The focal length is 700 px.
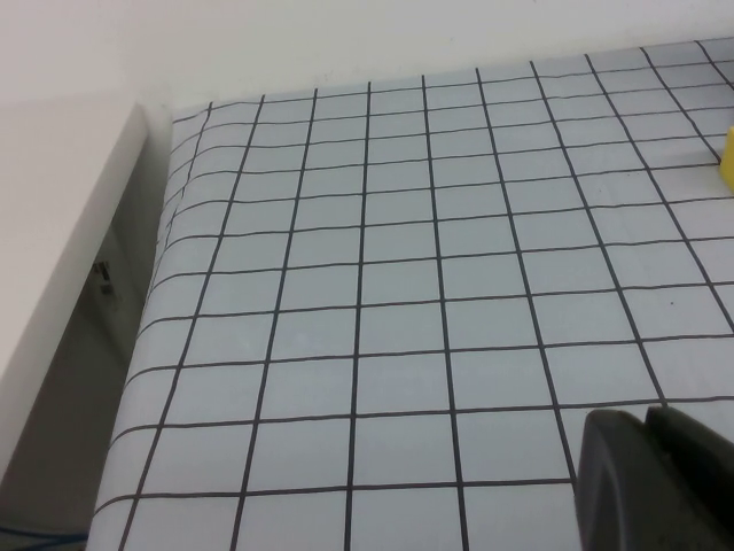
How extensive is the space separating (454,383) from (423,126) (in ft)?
0.854

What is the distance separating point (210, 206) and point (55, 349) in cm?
13.9

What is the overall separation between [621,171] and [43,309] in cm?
37.7

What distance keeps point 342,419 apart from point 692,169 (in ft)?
0.943

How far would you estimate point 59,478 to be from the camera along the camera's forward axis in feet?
1.798

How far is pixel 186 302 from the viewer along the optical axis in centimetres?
42.2

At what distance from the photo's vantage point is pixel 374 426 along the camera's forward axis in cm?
33.2

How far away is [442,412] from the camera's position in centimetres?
33.4

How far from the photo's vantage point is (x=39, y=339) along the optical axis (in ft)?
1.372

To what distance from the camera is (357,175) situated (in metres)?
0.499

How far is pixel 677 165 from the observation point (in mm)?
461

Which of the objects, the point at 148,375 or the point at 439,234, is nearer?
the point at 148,375

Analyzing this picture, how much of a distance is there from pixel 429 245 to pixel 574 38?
290 millimetres

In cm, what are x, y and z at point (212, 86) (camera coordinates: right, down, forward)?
(-13.7, -17.1, 61.3)

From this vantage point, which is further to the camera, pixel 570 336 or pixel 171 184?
pixel 171 184

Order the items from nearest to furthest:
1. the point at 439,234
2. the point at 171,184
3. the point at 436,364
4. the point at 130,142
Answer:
1. the point at 436,364
2. the point at 439,234
3. the point at 171,184
4. the point at 130,142

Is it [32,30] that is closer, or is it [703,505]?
[703,505]

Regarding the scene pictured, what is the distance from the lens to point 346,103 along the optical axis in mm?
585

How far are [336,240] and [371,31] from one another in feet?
0.761

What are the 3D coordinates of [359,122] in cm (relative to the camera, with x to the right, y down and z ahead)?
(-0.8, -12.8, 55.8)

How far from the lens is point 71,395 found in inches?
22.82

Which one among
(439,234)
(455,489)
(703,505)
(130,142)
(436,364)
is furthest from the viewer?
(130,142)

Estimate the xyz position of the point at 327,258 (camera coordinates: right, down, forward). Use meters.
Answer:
(-0.026, -0.015, 0.433)
